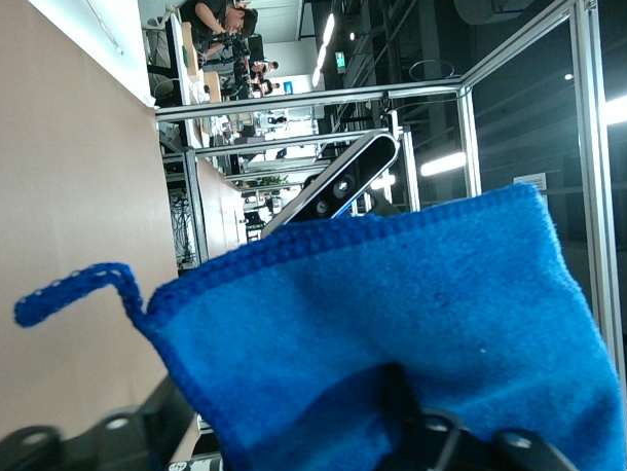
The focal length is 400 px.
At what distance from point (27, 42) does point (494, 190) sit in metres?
0.845

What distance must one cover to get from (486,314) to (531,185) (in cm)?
4.7

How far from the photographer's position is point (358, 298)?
123 mm

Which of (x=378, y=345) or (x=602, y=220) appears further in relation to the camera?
(x=602, y=220)

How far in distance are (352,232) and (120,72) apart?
1.269 meters

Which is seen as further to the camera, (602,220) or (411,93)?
(411,93)

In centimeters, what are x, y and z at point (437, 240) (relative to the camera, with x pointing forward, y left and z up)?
(12.3, -3.8, -0.1)

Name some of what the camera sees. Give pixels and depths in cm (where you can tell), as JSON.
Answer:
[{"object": "loose corner thread", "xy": [75, 291]}, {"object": "towel", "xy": [414, 299], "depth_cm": 12.4}]

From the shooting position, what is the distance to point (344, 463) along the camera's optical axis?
5.01 inches

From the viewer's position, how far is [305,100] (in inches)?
55.99

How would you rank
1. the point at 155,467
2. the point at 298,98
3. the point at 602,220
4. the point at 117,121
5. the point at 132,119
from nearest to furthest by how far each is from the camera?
the point at 155,467
the point at 602,220
the point at 117,121
the point at 132,119
the point at 298,98

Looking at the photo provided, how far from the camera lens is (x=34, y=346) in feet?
1.950

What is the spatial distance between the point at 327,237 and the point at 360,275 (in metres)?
0.015

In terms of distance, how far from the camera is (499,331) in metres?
0.126

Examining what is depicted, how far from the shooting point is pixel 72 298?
0.351ft

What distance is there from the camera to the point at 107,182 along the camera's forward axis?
93.9 centimetres

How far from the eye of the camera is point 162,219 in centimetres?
135.2

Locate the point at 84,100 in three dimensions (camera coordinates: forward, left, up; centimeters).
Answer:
(87.7, 50.4, 29.8)
